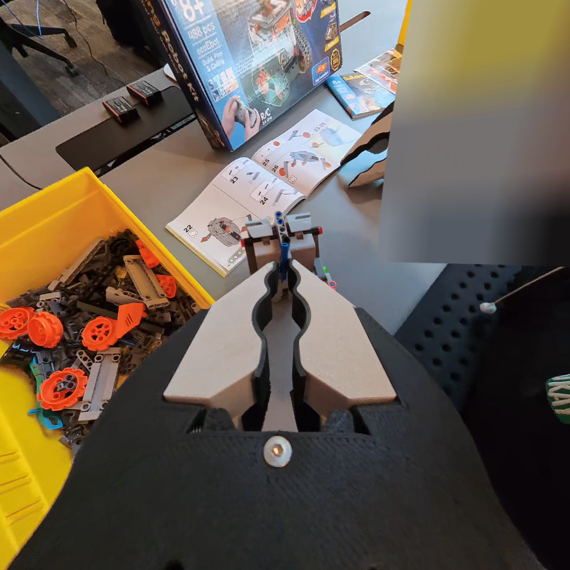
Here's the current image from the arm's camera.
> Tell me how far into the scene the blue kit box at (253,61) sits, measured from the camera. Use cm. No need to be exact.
Roughly 35 cm from the viewpoint.
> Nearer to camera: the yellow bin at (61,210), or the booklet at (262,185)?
Looks like the yellow bin.
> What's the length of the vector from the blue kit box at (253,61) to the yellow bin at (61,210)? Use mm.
Somewhere around 331 mm.
